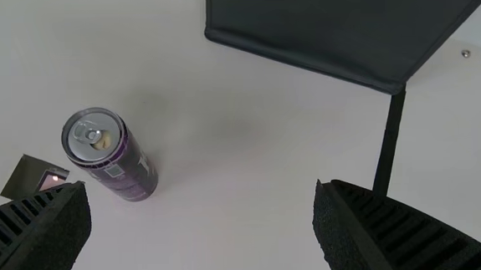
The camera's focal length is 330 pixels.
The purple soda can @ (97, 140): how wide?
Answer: 5.3 cm, roughly.
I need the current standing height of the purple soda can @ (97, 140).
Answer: It's 15.2 cm tall.
